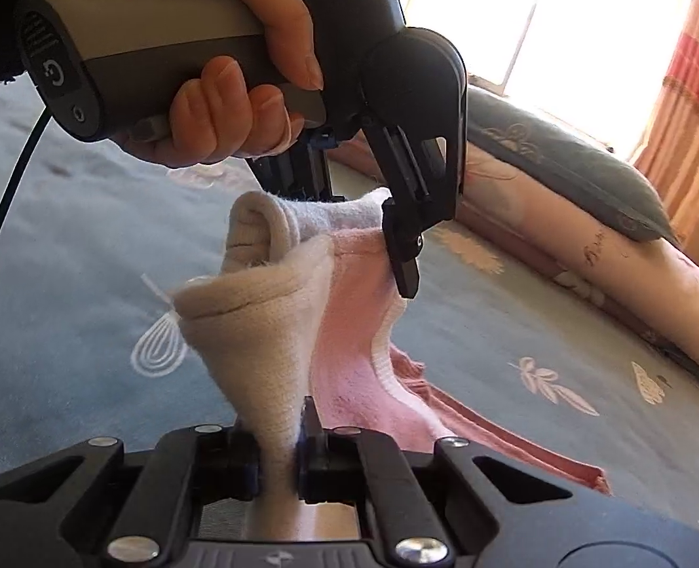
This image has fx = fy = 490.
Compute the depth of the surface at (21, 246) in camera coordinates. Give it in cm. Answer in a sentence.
From the viewpoint of this photo, the surface at (21, 246) is 34.5 centimeters away.
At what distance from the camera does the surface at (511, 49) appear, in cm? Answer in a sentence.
The surface at (511, 49) appears at a camera distance of 236.1 centimeters.
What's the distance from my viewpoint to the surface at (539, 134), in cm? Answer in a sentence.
From where the picture was taken, the surface at (539, 134) is about 100.8 centimeters away.
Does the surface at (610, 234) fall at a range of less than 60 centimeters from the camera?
no
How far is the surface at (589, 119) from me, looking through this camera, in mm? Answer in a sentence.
Seen from the camera, the surface at (589, 119) lies at a depth of 2281 millimeters.
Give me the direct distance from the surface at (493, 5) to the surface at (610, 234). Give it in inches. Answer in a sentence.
The segment joining the surface at (493, 5) and the surface at (610, 234) has a length of 80.4 inches.
